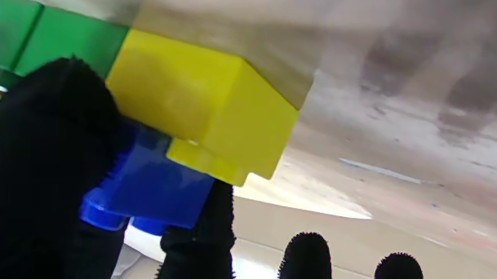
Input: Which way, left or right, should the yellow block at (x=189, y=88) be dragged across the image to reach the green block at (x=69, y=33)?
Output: Left.
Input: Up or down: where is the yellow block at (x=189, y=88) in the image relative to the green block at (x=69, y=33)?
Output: Down.
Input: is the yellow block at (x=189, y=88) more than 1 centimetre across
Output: Yes.
